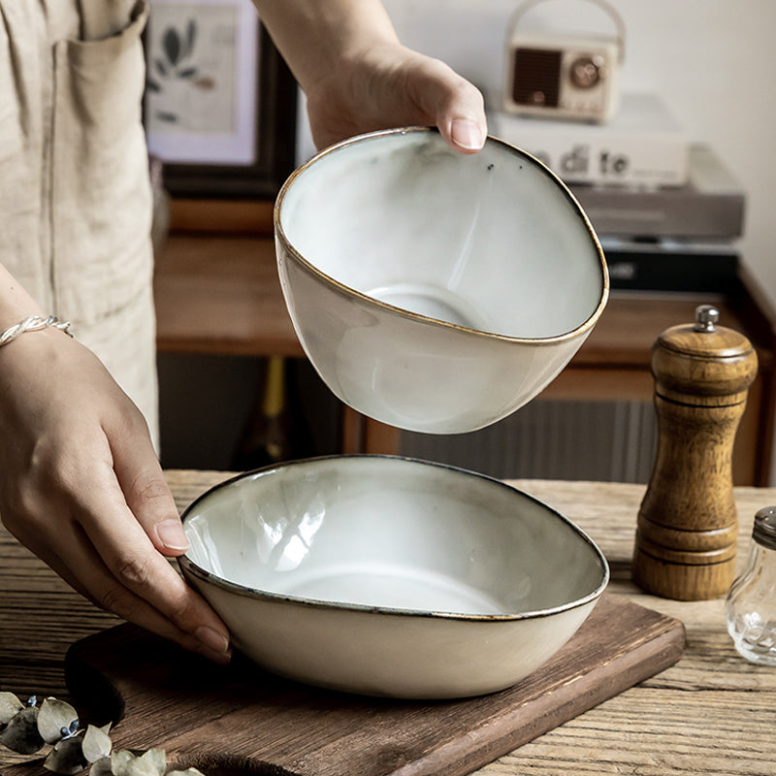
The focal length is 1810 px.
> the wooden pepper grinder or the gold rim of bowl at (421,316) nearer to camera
the gold rim of bowl
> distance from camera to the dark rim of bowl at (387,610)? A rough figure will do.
84cm
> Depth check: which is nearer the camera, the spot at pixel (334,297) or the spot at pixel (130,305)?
the spot at pixel (334,297)
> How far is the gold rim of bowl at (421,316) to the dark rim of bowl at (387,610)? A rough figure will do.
14cm
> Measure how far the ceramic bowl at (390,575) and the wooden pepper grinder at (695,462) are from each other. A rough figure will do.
18cm
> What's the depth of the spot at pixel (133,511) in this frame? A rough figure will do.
89cm
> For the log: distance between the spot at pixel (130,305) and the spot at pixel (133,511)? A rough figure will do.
47cm
